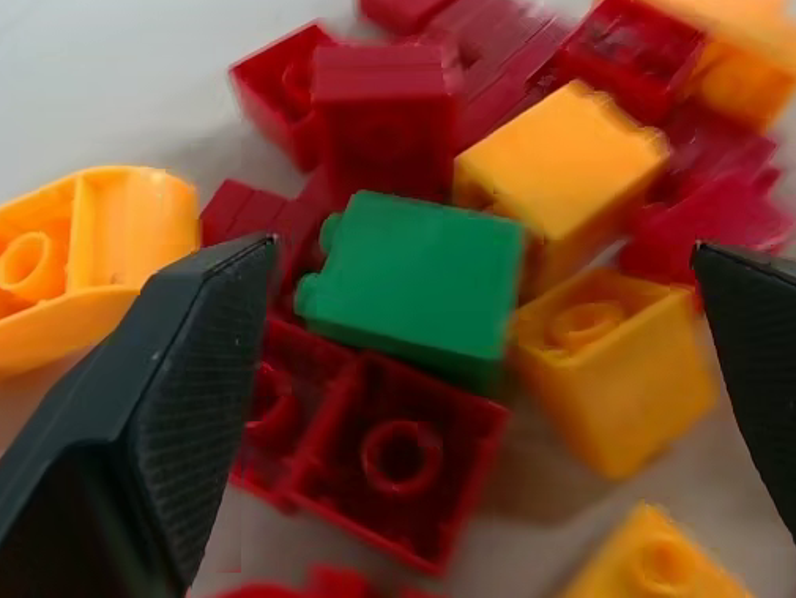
Query: If you nudge a selection box from the yellow brick seen at (648, 559) to the green block seen at (416, 283) on this image using arrow keys, do you press left or right?
Result: left
Query: Measured horizontally, which side edge of the photo is a longer distance from the yellow brick seen at (648, 559): left or right?
Result: left
Query: Which is safer from a crop that removes the bottom part of the photo, the green block seen at (416, 283) or the yellow brick seen at (648, 559)?
Result: the green block
